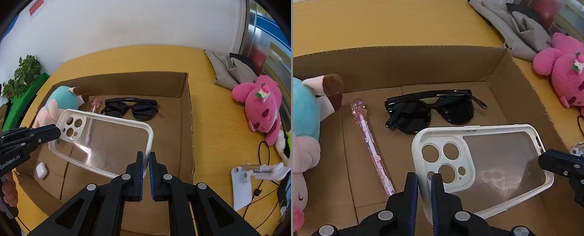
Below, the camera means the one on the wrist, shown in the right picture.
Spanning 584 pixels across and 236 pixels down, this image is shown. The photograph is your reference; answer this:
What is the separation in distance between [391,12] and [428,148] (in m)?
0.410

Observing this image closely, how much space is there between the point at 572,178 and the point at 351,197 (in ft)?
0.759

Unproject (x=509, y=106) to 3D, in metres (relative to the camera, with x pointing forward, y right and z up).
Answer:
(0.304, 0.118, 0.020)

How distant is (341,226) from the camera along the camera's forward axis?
161 millimetres

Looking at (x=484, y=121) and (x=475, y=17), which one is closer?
(x=484, y=121)

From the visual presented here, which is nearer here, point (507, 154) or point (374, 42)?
point (507, 154)

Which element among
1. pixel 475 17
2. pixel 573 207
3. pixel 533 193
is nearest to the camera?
pixel 533 193

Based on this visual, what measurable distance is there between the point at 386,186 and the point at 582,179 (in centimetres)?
20.4

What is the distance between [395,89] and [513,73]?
18.6cm

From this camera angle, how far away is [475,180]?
142mm

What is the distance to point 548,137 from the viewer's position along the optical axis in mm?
241

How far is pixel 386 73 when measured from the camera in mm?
249

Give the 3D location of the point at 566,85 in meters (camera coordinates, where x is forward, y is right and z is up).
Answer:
(0.383, 0.306, 0.082)

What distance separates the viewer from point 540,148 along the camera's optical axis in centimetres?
19.0

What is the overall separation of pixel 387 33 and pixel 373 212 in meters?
0.333

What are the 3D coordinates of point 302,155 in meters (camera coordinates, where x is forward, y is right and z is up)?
(0.136, -0.118, -0.032)

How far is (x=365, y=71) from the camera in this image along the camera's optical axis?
230mm

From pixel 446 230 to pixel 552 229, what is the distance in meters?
0.256

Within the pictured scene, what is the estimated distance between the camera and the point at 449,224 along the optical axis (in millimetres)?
74

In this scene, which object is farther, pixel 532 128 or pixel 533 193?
pixel 532 128

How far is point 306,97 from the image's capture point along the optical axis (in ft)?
0.502

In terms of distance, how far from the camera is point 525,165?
0.170m

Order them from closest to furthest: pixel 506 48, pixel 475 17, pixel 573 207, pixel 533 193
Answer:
pixel 533 193
pixel 573 207
pixel 506 48
pixel 475 17
